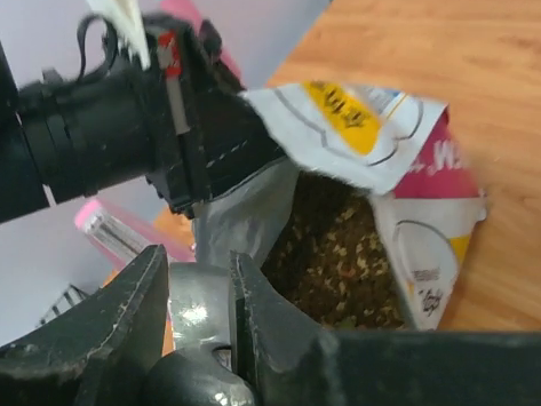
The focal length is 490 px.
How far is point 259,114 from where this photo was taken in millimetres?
282

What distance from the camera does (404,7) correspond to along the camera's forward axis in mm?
762

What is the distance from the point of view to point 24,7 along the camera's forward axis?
626 mm

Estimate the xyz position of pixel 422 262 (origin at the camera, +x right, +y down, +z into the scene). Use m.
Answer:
(0.105, 0.041, 0.355)

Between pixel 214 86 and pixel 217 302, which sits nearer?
pixel 217 302

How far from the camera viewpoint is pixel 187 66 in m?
0.228

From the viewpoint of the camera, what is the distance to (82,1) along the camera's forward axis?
26.38 inches

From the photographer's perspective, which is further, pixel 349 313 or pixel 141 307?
pixel 349 313

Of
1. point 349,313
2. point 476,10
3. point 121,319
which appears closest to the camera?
point 121,319

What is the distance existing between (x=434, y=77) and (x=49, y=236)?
1.996 feet

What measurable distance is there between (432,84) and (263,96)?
1.388 feet

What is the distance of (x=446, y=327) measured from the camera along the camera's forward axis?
46.6 centimetres

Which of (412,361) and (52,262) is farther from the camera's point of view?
(52,262)

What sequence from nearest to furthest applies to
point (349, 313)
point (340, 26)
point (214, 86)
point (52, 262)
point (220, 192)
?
point (214, 86) < point (220, 192) < point (349, 313) < point (52, 262) < point (340, 26)

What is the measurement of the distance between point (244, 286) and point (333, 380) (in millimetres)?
75

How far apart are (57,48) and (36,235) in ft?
0.944

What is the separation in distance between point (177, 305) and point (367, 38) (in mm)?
717

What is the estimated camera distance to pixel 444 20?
700 millimetres

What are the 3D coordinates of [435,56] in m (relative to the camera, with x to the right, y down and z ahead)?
(0.214, -0.192, 0.668)

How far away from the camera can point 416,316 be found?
0.357 meters

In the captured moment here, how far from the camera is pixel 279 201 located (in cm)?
33.5

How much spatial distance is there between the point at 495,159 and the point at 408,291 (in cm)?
26.0

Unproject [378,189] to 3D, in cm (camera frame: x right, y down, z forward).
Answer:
(5.8, -0.7, 27.6)
